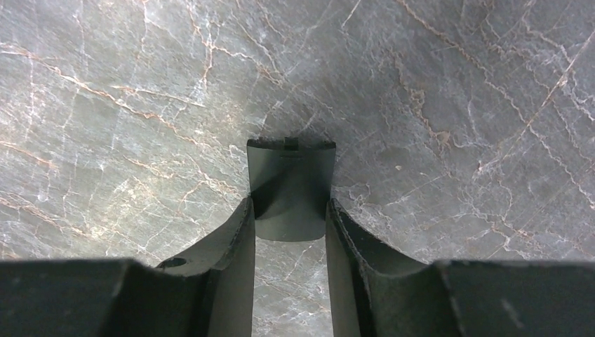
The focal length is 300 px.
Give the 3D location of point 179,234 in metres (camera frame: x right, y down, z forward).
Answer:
(-0.063, 0.035, 0.165)

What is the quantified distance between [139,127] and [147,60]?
0.030 m

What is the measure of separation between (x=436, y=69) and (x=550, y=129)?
0.199ft

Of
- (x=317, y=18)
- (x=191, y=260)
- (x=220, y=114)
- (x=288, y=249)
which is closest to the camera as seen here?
(x=191, y=260)

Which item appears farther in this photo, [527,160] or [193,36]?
[527,160]

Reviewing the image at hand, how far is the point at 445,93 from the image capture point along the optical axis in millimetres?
119

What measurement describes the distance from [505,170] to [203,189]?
14.3 cm

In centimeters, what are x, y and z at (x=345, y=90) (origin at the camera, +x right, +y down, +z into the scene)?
(1.9, -3.1, 11.9)

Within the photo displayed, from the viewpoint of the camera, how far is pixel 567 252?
0.566 ft

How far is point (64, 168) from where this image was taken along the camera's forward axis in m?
0.141

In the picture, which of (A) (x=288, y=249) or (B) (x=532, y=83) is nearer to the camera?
(B) (x=532, y=83)

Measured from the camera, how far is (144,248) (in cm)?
17.2

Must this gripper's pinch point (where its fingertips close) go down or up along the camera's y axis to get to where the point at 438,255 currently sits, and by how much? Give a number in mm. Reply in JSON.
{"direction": "down", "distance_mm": 33}

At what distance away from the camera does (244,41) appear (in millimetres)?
109

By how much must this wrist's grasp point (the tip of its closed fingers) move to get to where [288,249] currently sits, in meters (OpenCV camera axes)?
(-0.003, 0.029, 0.022)

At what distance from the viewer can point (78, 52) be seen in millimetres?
111

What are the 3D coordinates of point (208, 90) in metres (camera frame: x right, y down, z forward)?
(-0.034, -0.031, 0.119)

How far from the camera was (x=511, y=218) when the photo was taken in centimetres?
15.8

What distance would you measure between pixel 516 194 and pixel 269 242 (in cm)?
12.8

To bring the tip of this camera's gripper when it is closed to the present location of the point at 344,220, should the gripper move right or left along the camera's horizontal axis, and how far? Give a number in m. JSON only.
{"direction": "right", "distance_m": 0.019}

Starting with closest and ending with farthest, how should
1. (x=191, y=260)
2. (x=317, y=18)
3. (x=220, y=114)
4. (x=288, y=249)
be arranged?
(x=191, y=260)
(x=317, y=18)
(x=220, y=114)
(x=288, y=249)

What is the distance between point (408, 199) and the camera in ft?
0.494

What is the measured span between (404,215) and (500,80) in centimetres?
7.5

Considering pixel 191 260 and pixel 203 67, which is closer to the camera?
pixel 191 260

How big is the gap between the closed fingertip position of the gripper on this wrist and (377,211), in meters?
0.044

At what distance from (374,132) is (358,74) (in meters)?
0.026

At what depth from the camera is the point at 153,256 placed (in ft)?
0.577
